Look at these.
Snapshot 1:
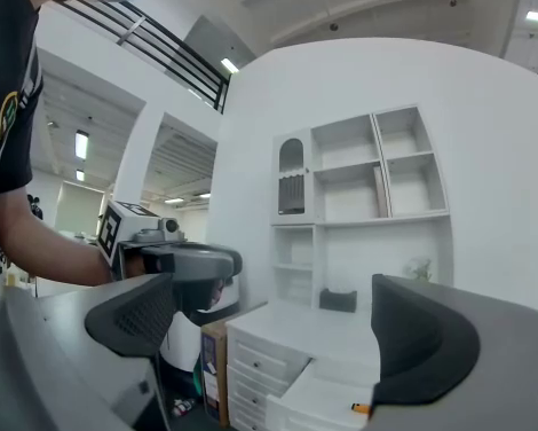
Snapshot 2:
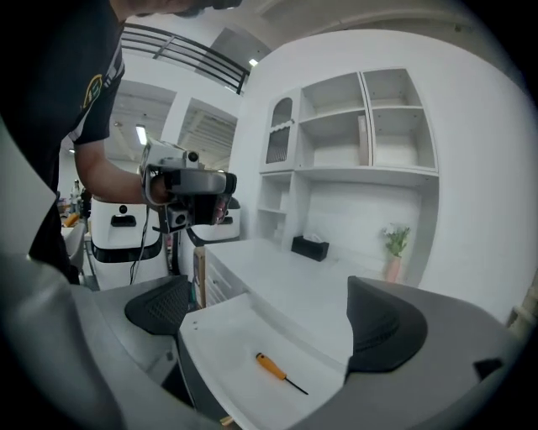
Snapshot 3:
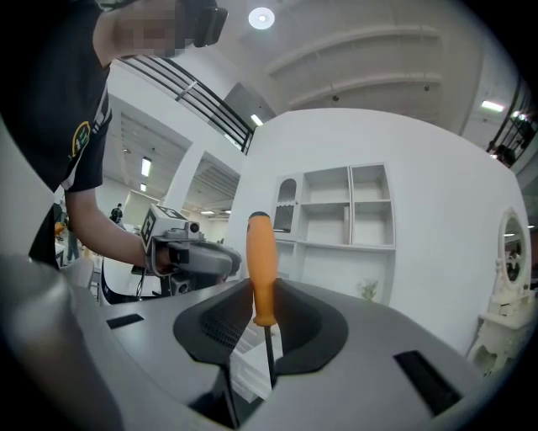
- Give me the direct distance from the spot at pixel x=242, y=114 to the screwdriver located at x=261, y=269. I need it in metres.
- 4.88 metres
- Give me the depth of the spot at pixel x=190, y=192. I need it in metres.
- 3.62 metres
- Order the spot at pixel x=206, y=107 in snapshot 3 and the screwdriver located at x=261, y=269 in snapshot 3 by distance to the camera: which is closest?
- the screwdriver located at x=261, y=269 in snapshot 3
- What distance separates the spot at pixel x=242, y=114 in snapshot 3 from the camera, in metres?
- 3.50 metres
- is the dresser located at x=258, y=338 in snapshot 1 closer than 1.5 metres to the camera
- yes
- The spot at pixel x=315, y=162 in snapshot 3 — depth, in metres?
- 1.30 metres
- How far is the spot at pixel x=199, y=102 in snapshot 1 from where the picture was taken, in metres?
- 1.66 metres
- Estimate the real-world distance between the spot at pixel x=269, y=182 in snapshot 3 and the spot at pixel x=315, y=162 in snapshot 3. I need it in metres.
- 0.64 metres
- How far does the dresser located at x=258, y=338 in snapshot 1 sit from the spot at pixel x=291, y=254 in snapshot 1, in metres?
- 0.67 metres
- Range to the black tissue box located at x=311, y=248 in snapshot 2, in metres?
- 0.71 metres
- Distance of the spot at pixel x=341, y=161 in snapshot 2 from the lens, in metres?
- 0.72 metres
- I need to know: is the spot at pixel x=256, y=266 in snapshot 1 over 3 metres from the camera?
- no
